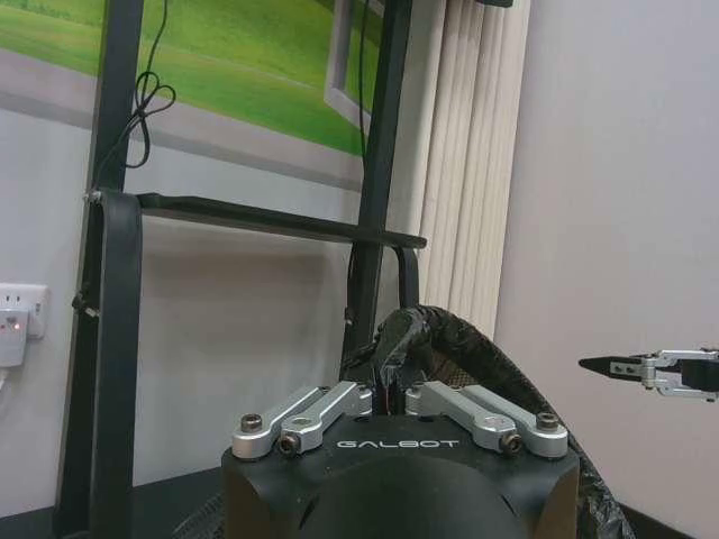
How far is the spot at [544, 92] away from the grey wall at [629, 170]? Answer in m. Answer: 0.324 metres
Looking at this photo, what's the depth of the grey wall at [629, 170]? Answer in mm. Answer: 1030 millimetres
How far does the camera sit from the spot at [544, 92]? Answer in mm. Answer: 1190 millimetres
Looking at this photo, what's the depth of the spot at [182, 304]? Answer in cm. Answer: 84.1 centimetres
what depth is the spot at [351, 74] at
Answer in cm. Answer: 102.4 centimetres
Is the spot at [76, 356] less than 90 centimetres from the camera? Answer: yes
